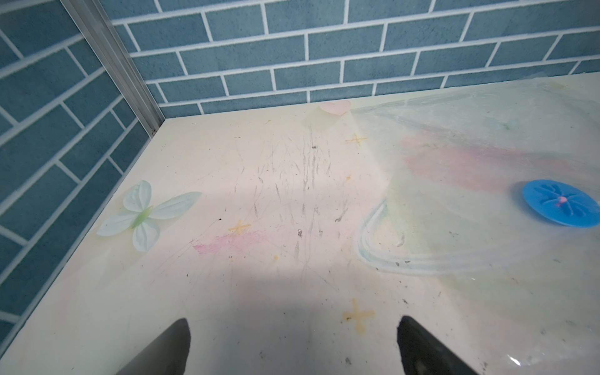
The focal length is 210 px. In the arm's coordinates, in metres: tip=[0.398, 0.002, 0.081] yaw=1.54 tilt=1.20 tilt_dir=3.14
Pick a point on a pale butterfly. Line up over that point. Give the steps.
Pale butterfly: at (136, 217)
Spot straight below the gripper: (301, 350)
Gap right in the image: about -0.187 m
Gap up in the image: about 0.123 m
Image right, in the arm's axes = (cos(yaw), sin(yaw)) = (cos(1.54), sin(1.54)) = (0.031, 1.000)
Image up, in the arm's axes = (-sin(yaw), cos(yaw)) = (-1.000, 0.031)
Move = gap right * image right + gap up * image up = -0.187 * (0.031, 1.000) + 0.123 * (-1.000, 0.031) = (-0.129, -0.183) m
New position = tip + move = (0.398, 0.002) + (-0.129, -0.183) = (0.269, -0.181) m
Distance to move = sqrt((-0.129)^2 + (-0.183)^2) = 0.224 m
Lined up already (within 0.02 m)? 0.224 >= 0.02, so no
